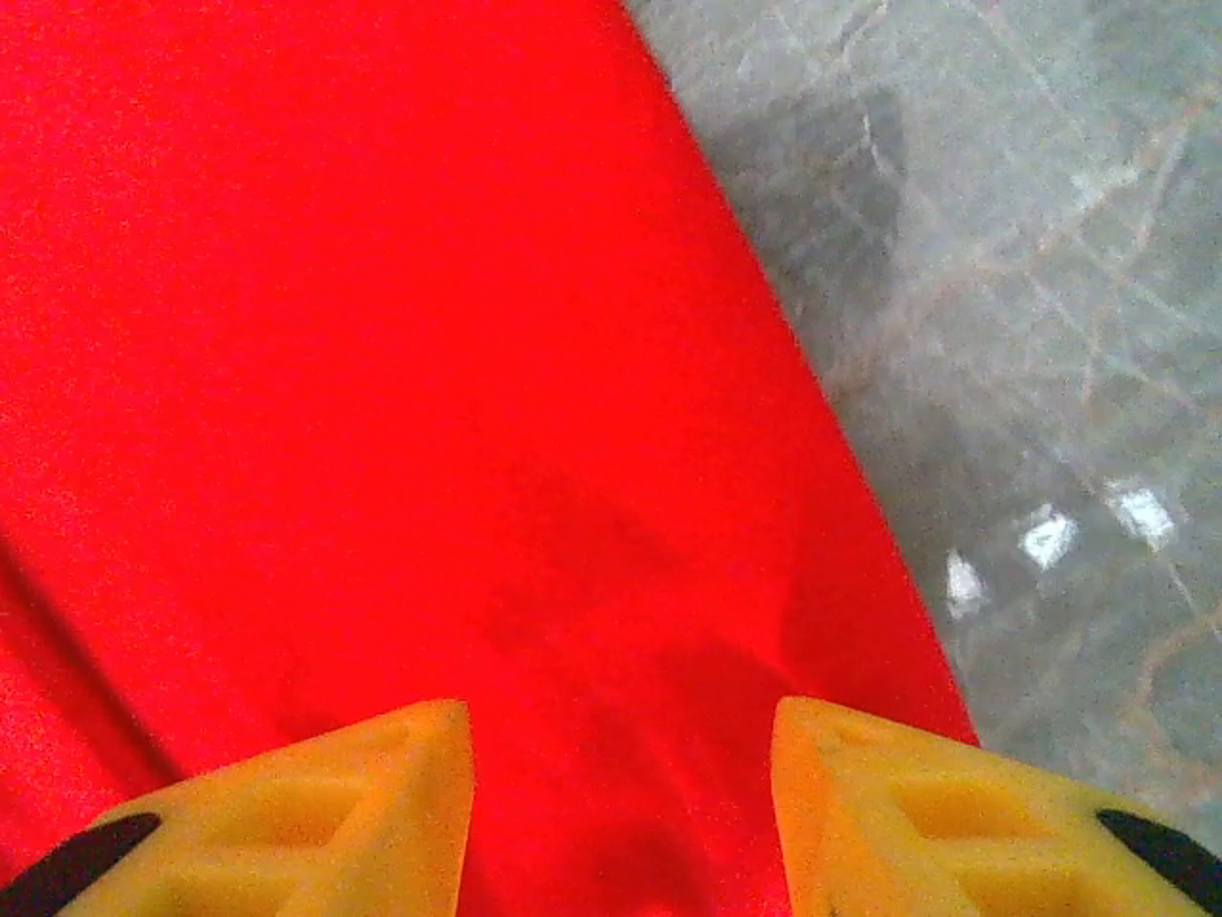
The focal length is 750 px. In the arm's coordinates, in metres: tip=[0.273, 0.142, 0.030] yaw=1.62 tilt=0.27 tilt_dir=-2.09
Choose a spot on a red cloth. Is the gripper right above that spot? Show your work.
Red cloth: at (409, 386)
Where the gripper would land: (643, 671)
Offset right in the image ≈ -0.032 m
Offset up in the image ≈ 0.040 m
Image right, in the arm's axes = (cos(yaw), sin(yaw)) = (cos(1.62), sin(1.62)) = (-0.049, 0.999)
Image up, in the arm's axes = (-sin(yaw), cos(yaw)) = (-0.999, -0.049)
Move = offset right × image right + offset up × image up = -0.032 × (-0.049, 0.999) + 0.040 × (-0.999, -0.049) = (-0.038, -0.034) m
Target = tip + move = (0.273, 0.142) + (-0.038, -0.034) = (0.235, 0.108) m
Length of the move = √((-0.038)² + (-0.034)²) = 0.051 m
Lined up (within 0.02 m)? 0.051 ≥ 0.02, so no
